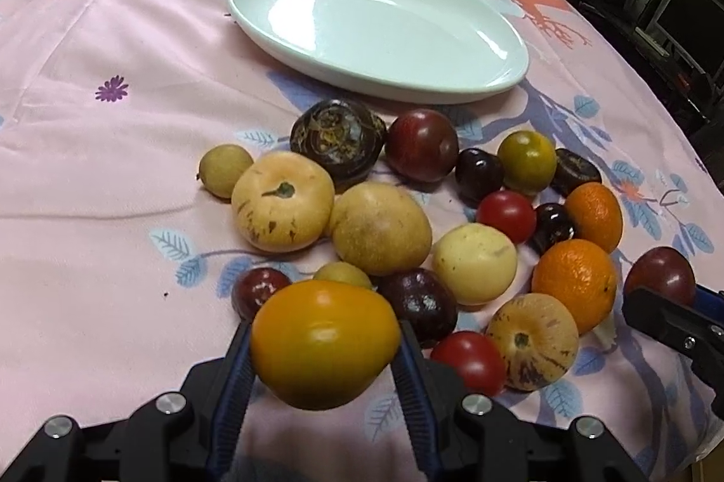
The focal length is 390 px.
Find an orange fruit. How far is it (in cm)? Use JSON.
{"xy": [577, 273], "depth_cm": 14.9}
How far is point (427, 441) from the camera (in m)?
0.069
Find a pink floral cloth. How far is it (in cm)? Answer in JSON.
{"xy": [24, 253], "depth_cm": 15.3}
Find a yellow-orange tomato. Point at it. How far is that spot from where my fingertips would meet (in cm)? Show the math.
Where the fingertips would meet: at (321, 332), depth ≈ 13.1 cm
Yellow-orange tomato: at (323, 338), depth ≈ 9.4 cm
Forward = object depth - fingertip depth = 9.4 - 13.1 = -3.7 cm
Right of the fingertips ≈ 0.1 cm
Down from the fingertips ≈ -0.8 cm
Straight-line distance = √(forward² + right² + down²) = √((-3.7)² + 0.1² + (-0.8)²) = 3.8 cm
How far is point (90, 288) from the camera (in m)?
0.152
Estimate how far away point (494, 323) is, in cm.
15.0
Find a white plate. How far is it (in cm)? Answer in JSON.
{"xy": [377, 26], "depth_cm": 30.0}
